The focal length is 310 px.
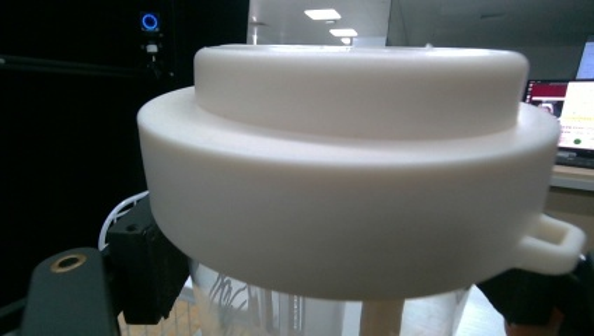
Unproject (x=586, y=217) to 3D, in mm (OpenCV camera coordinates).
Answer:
(1253, 211, 1303)

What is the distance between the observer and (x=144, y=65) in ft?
4.328

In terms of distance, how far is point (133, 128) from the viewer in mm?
1337

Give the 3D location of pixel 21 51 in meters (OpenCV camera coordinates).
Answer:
(-0.841, -0.362, 0.929)

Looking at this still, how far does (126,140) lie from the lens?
1.312m

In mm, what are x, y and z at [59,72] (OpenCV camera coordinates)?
(-800, -328, 1022)

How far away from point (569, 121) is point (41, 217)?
2379mm

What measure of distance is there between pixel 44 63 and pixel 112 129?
0.327 meters

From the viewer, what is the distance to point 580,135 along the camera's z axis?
61.56 inches

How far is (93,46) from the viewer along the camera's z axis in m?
1.154

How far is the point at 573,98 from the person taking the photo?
1.584 m

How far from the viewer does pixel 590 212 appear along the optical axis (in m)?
1.295

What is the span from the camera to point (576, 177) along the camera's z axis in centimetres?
129.5

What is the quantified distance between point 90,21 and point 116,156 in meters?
0.519

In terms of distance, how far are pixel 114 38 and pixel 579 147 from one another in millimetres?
2284

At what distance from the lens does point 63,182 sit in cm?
104.3

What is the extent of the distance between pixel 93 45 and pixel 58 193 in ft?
1.883
